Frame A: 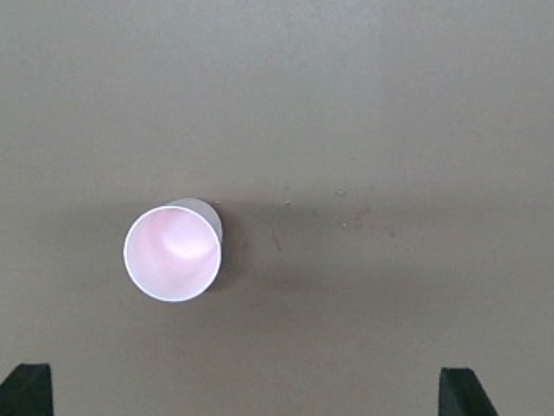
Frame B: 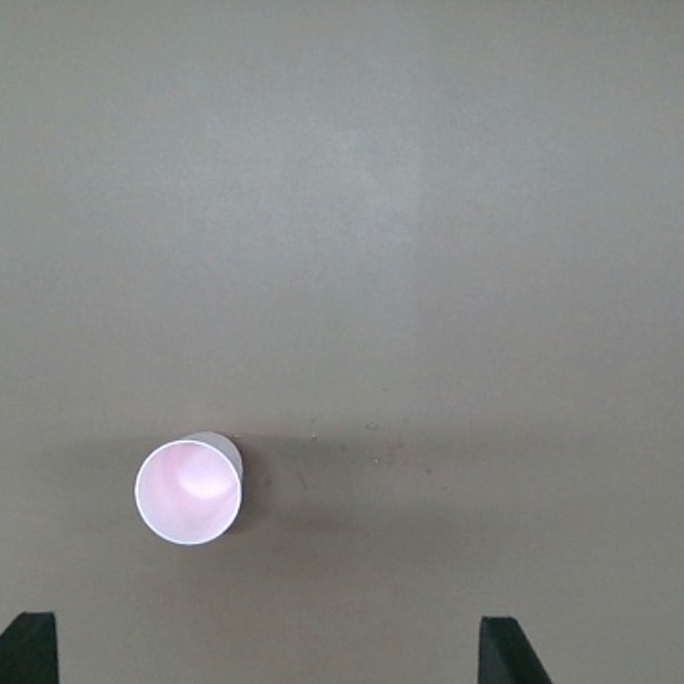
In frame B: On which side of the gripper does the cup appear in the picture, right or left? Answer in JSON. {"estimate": "left"}
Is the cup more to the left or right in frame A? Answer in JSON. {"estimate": "left"}
